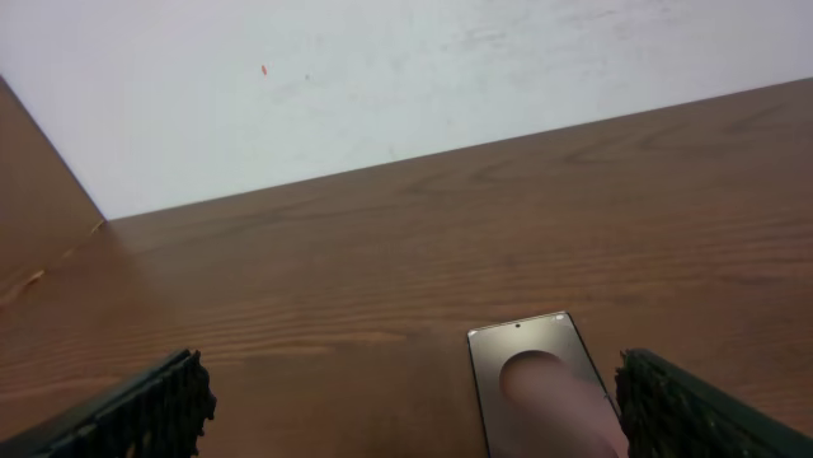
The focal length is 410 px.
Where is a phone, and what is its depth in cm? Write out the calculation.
Position in the image: (546, 405)
Endpoints: (480, 404), (601, 382)
Span in pixels = √((601 − 480)² + (404 − 382)²) = 123 px
Actual span ≈ 7.7 cm
Distance = focal length × actual span / span in pixels = 410 × 7.7 / 123 = 25.7 cm
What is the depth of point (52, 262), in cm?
56.8
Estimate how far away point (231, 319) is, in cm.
38.5
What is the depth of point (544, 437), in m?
0.236
